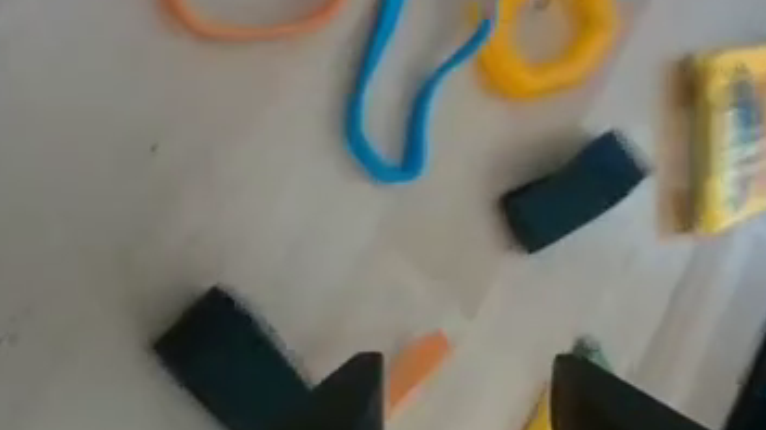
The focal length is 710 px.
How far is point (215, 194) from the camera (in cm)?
15.5
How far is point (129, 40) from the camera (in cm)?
13.9
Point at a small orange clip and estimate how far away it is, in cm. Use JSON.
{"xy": [413, 361], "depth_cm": 19.9}
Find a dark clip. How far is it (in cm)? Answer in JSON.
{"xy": [233, 352], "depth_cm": 14.7}
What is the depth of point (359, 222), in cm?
18.1
